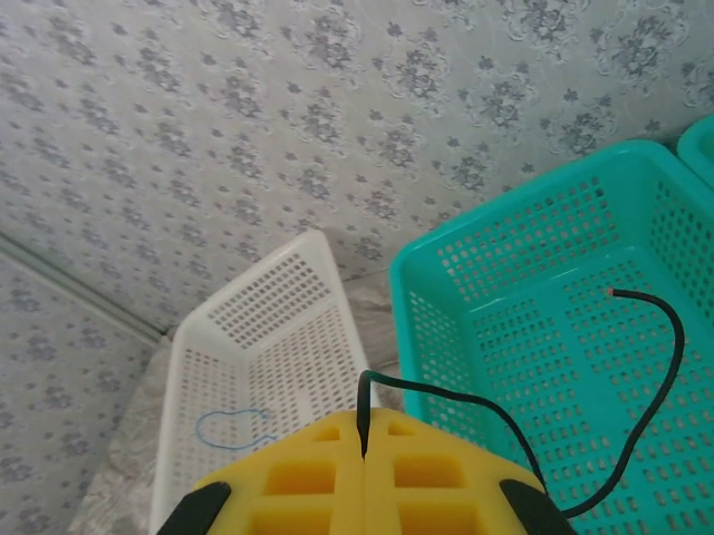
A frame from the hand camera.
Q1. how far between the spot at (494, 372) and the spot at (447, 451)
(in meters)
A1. 0.385 m.

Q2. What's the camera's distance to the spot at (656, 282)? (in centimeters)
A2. 39.6 cm.

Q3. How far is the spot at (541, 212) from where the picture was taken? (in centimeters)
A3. 41.9 cm.

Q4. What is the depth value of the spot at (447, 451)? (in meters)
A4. 0.072 m.

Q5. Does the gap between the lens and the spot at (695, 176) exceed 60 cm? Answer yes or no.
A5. No.

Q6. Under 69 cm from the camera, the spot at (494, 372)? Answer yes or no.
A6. Yes.

